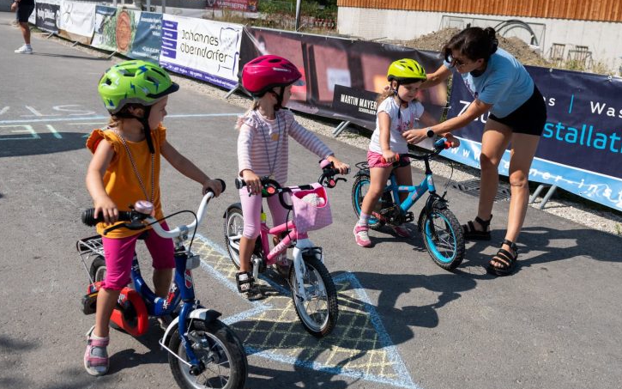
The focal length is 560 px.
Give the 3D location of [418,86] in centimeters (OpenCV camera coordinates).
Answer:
(97, -97, 500)

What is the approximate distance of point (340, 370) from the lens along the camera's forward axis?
339cm

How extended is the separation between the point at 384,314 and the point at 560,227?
3015mm

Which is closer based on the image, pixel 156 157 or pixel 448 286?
pixel 156 157

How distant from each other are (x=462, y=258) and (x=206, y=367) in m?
2.59

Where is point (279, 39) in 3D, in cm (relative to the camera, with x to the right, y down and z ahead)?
(-63, -306, 1106)

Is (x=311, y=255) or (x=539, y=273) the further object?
(x=539, y=273)

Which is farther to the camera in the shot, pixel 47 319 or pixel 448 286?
pixel 448 286

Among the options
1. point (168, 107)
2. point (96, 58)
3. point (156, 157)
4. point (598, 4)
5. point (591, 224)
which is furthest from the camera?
point (598, 4)

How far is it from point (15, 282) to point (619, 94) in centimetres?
615

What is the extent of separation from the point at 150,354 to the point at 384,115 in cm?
281

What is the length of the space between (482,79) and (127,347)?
11.6 feet

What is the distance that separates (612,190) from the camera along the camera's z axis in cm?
618

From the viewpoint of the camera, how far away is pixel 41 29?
23.9 meters

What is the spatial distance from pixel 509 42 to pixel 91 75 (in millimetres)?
14180

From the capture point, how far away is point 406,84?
16.3 feet

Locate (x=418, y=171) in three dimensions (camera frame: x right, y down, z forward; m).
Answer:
(1.52, -0.33, 7.85)

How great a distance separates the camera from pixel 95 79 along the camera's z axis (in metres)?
13.7

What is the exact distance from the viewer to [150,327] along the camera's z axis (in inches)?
147

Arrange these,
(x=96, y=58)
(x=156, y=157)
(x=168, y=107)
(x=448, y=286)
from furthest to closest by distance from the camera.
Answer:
1. (x=96, y=58)
2. (x=168, y=107)
3. (x=448, y=286)
4. (x=156, y=157)

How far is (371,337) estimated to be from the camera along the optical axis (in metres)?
3.78

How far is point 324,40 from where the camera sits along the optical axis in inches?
390

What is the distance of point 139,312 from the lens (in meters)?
3.31
